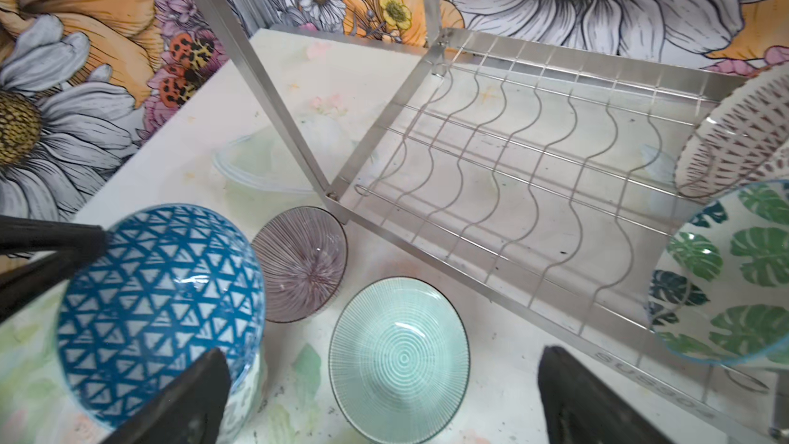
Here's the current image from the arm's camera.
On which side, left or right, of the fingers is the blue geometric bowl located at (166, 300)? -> left
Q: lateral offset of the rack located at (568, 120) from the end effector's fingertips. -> 233 millimetres to the right
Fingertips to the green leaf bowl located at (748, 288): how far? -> 300 millimetres
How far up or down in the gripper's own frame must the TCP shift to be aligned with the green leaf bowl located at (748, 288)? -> 79 millimetres down
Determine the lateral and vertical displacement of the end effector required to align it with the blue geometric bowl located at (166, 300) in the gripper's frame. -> 132 millimetres to the left, then 61 millimetres down
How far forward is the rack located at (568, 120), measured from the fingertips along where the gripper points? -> 321 millimetres
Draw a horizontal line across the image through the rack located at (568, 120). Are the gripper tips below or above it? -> below
